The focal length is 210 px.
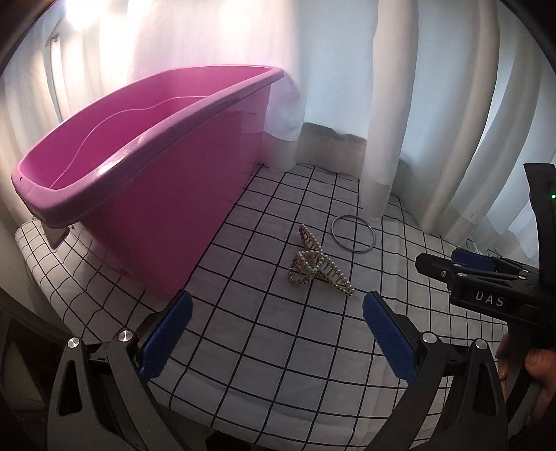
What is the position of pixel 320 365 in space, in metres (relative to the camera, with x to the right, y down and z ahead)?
(0.045, 0.142, 0.192)

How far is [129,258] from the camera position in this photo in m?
0.13

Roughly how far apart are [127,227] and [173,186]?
0.05 m

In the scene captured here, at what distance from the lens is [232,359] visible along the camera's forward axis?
18.9cm

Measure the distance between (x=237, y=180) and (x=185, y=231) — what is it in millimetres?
137

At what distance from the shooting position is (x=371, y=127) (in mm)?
262

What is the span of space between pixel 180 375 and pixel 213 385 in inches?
1.41

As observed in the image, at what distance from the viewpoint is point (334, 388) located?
0.18 meters

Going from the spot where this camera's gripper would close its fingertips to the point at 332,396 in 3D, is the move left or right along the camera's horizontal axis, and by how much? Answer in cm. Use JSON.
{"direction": "right", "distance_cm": 5.6}

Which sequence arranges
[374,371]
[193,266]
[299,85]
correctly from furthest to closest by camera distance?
[299,85], [193,266], [374,371]

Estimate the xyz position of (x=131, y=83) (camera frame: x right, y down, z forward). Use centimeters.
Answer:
(-24.8, -25.2, 22.7)

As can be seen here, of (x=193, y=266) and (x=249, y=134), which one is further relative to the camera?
(x=249, y=134)

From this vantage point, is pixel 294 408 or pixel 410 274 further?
pixel 410 274

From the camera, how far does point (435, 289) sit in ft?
0.85

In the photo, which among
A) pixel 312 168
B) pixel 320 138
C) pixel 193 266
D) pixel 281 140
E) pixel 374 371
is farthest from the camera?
pixel 312 168

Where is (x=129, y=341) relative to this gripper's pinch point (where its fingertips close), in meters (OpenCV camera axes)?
(-0.056, 0.007, -0.073)

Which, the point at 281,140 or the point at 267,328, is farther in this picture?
the point at 281,140

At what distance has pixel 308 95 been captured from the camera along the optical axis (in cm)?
31.9

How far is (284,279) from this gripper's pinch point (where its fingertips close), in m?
0.13

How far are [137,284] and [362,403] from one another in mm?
304

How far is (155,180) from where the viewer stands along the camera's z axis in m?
0.12

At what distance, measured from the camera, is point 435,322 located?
8.92 inches

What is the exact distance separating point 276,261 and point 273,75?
0.790ft

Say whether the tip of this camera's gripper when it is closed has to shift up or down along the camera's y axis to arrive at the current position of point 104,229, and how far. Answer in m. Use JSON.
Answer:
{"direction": "up", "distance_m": 0.037}

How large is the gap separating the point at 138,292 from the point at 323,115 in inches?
15.91

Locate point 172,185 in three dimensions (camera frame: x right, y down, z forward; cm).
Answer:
(-7.9, -3.5, 14.3)

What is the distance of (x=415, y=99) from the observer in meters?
0.25
